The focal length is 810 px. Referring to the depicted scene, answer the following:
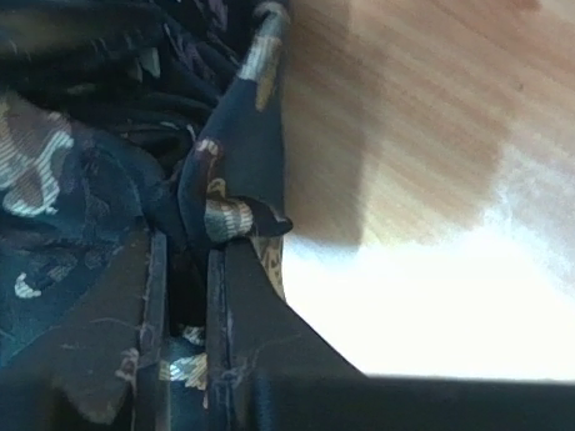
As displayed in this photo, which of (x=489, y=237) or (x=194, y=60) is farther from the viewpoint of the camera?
(x=194, y=60)

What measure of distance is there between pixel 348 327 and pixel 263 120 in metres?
0.071

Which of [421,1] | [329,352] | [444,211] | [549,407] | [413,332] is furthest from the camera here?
[413,332]

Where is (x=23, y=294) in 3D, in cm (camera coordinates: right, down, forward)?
(-5.2, 1.6, 15.6)

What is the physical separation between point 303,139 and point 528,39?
63 mm

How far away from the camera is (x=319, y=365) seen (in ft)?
0.279

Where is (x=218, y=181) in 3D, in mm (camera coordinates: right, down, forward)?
(-12, -6, 137)

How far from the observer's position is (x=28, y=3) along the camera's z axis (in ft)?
0.548

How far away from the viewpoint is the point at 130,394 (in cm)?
7.4

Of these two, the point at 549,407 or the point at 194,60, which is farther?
the point at 194,60

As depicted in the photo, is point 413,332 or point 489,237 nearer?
point 489,237

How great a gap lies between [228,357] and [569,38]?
68 mm

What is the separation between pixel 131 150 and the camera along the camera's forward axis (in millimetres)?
140

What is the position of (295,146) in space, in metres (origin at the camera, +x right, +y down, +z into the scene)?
(0.001, -0.015, 0.178)

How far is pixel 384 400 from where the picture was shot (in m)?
0.035

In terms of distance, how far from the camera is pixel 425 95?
143 mm

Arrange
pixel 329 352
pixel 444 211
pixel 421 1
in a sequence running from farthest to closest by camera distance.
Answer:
pixel 444 211 → pixel 421 1 → pixel 329 352

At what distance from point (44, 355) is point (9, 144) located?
0.075 metres

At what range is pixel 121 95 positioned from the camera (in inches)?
6.76

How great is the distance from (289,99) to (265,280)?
6.7 centimetres

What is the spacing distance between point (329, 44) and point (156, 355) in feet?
0.277

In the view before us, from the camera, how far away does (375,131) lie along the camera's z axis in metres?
0.157

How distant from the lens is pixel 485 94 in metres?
0.133
